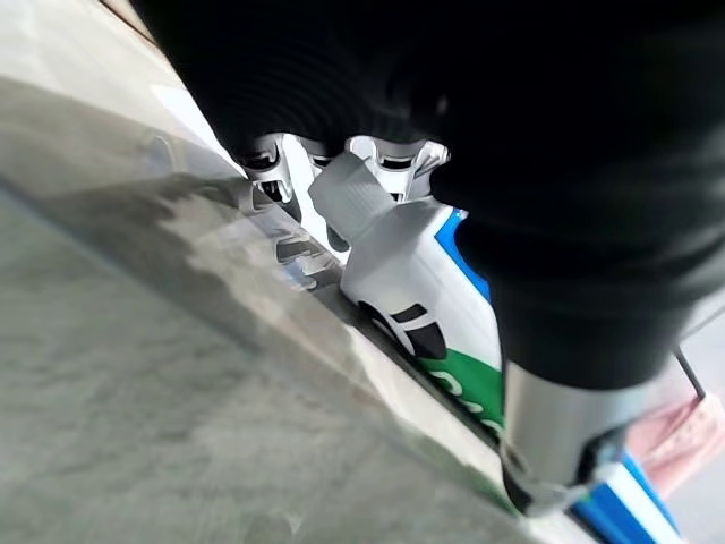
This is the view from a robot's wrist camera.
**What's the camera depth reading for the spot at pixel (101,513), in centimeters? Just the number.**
6.3

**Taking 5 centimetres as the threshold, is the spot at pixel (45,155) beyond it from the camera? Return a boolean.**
True

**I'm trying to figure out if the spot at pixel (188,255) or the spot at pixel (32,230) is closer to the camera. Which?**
spot at pixel (32,230)

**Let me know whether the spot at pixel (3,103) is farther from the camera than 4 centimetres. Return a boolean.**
True

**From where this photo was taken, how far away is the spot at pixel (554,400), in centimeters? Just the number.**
7.6

